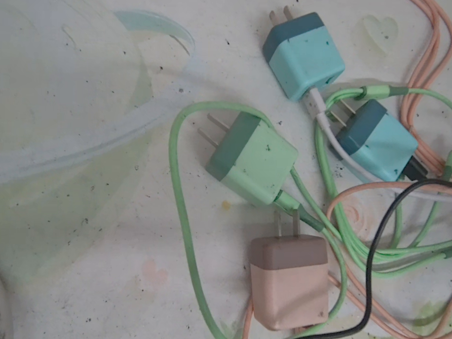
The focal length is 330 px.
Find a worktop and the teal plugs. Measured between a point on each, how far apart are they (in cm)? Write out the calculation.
Worktop: at (30, 306), depth ≈ 17.7 cm
Teal plugs: at (303, 52), depth ≈ 22.2 cm
Offset across the image ≈ 21.3 cm
Depth offset = 22.2 − 17.7 = 4.5 cm
Total distance = √(offset across the image² + depth offset²) = √(21.3² + 4.5²) = 21.8 cm
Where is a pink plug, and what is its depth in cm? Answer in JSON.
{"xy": [287, 286], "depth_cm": 18.1}
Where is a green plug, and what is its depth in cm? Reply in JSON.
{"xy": [252, 155], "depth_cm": 19.6}
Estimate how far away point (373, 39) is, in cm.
27.3
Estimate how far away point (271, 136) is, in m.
0.202
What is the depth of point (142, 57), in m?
0.221
